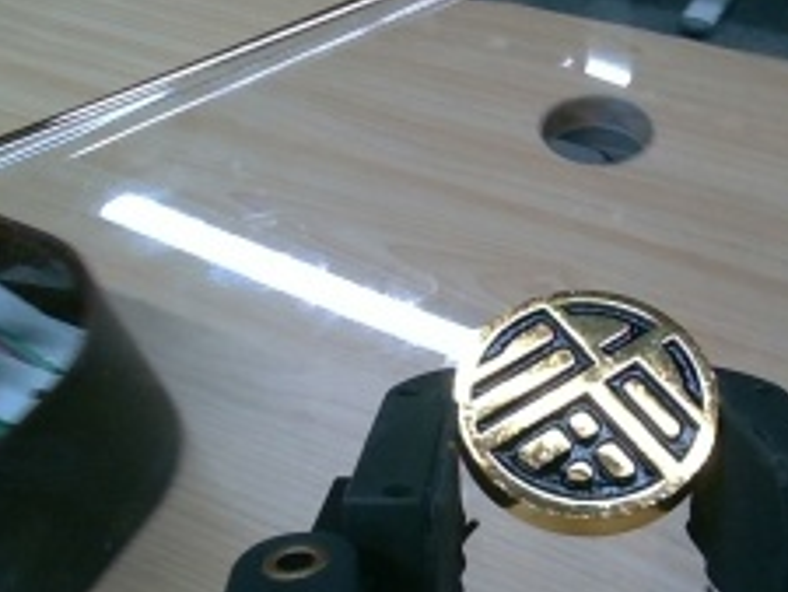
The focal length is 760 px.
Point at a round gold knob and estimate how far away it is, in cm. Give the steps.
Pixel: (583, 383)
Endpoints: (460, 413), (716, 413)
Size in the image = 716 - 460 = 256 px
Real size ≈ 3.1 cm
Distance from the camera = focal length × real size / size in the image = 760 × 3.1 / 256 = 9.2 cm
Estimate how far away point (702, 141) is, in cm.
32.9
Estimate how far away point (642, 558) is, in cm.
21.7
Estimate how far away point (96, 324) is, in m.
0.194
